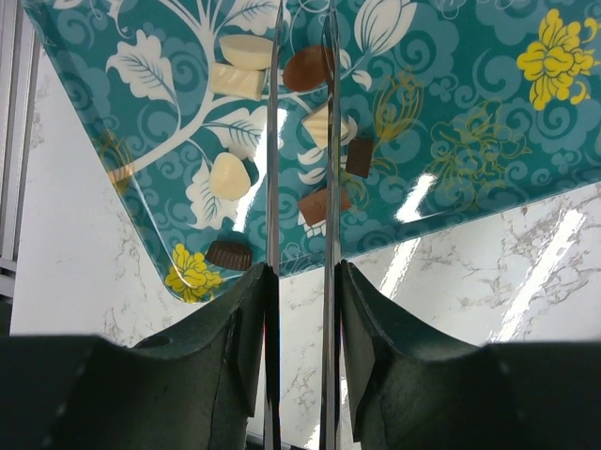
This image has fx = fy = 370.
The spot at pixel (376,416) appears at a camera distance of 72 millimetres.
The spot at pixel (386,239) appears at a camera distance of 284 millimetres.
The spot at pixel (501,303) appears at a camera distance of 308 millimetres.
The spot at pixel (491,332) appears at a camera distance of 317 millimetres.
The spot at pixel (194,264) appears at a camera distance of 309 millimetres.
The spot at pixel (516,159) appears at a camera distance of 268 millimetres.
